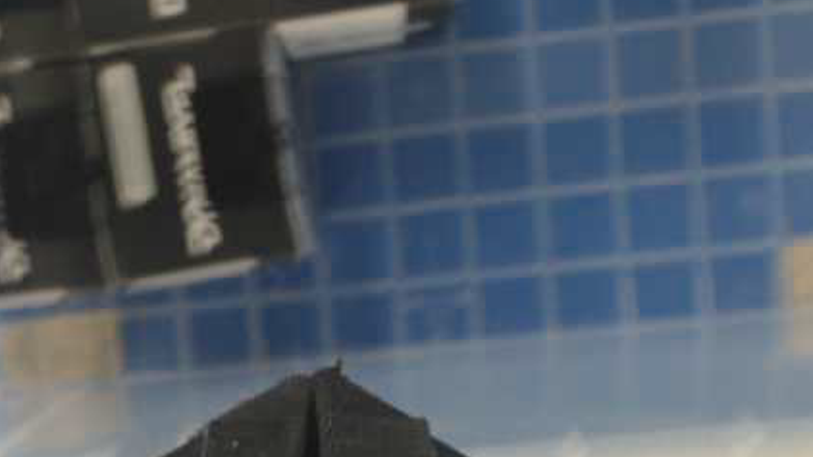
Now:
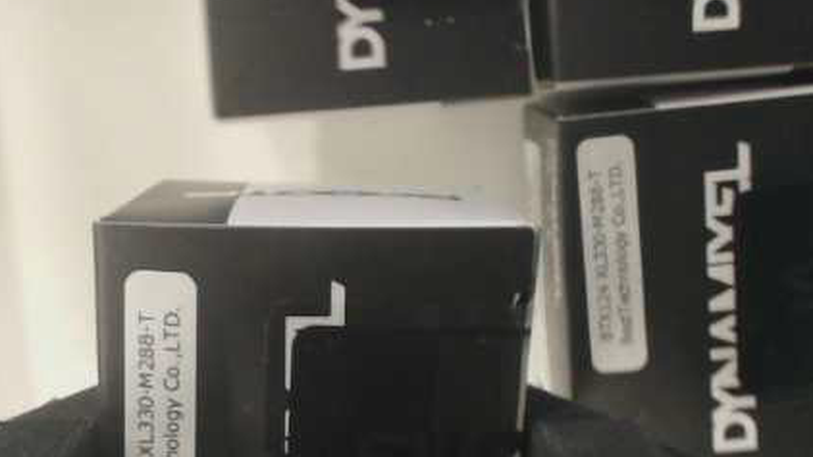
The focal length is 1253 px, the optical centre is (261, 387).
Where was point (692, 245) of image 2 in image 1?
out of view
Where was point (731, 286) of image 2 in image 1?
out of view
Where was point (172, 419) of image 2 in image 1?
out of view
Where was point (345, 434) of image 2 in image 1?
out of view
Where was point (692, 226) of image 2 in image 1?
out of view
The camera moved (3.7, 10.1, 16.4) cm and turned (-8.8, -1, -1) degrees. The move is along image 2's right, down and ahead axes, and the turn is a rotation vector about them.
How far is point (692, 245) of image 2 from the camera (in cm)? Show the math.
In image 1: out of view, so can't triangulate
Depth by eye ≈ 17.8 cm
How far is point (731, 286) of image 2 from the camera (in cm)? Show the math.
In image 1: out of view, so can't triangulate
Depth by eye ≈ 17.9 cm
